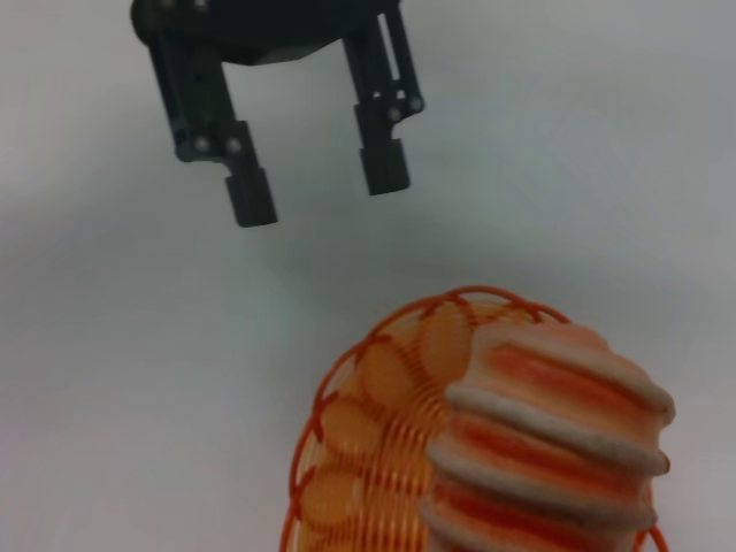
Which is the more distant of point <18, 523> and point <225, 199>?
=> Looks like point <225, 199>.
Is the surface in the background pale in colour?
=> Yes, the surface is a pale greyish white.
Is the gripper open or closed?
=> It is open.
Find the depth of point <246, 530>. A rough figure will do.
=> The camera is 277 mm from point <246, 530>.
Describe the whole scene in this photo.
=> A dark two-fingered gripper reaches in from the top of the view over a plain, pale surface. Near the bottom is an orange woven basket with a looped rim. A ridged item with pale bands and orange-red stripes is in or over the basket, and both are cut off by the bottom edge of the photo.
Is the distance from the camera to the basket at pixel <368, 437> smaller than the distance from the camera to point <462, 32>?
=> Yes.
